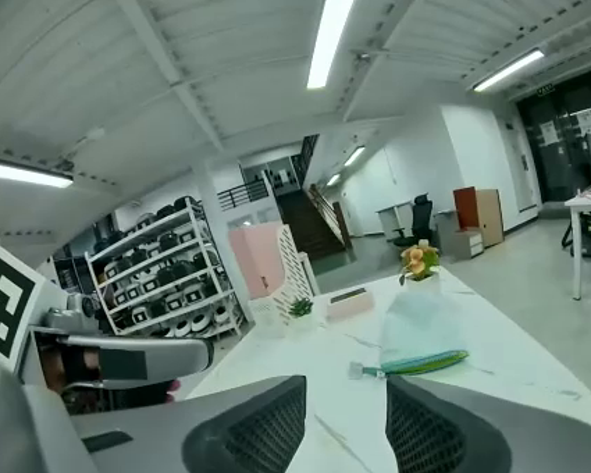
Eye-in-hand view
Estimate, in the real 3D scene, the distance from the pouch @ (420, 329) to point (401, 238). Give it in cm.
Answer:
346 centimeters
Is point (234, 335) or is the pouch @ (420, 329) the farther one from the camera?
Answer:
point (234, 335)
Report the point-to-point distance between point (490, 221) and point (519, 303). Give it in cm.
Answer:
196 centimeters
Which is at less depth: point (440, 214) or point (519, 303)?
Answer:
point (519, 303)
